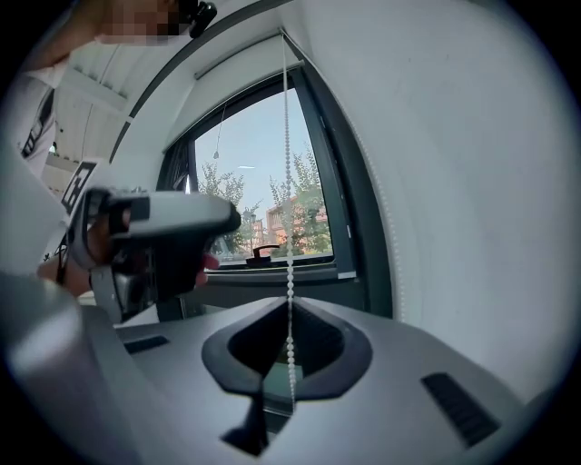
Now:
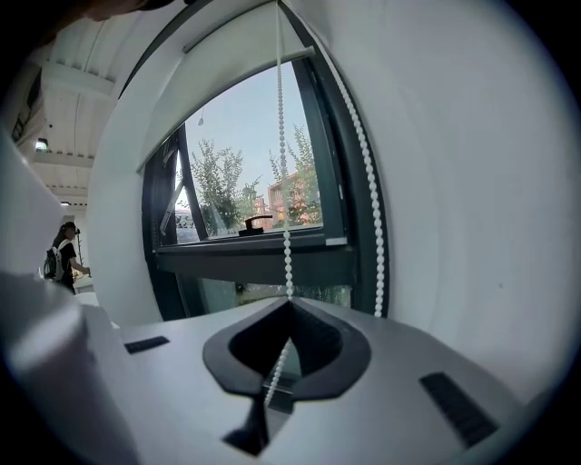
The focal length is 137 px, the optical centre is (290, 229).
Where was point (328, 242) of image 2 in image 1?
[340, 275]
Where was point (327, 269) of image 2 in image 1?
[336, 298]
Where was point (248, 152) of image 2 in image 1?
[250, 177]
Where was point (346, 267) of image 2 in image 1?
[355, 300]
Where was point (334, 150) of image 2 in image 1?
[342, 191]
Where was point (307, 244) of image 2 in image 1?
[320, 278]
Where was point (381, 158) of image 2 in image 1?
[387, 205]
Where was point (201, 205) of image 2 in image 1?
hidden
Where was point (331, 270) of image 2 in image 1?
[340, 299]
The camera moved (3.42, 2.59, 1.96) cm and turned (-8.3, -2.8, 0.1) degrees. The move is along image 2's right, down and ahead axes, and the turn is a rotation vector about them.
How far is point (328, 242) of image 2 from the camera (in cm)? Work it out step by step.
Match in image 1: (340, 275)
Lens distortion: small
With the camera's turn undone = (340, 275) rotated by (8.3, 2.8, -0.1) degrees = (346, 254)
Disparity in x = 346 - 328 = 18 px
Pixels from centre = 346 - 290 = 56 px
Depth = (focal length · move right - pixels from centre · move ahead) / disparity = (137 · 3.42 - 56 · 1.96) / 18 = (468.54 - 109.76) / 18 = 358.78 / 18 = 19.9 cm
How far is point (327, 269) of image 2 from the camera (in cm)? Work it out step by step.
Match in image 1: (336, 298)
Lens distortion: too large to triangulate
Depth ≈ 22.6 cm
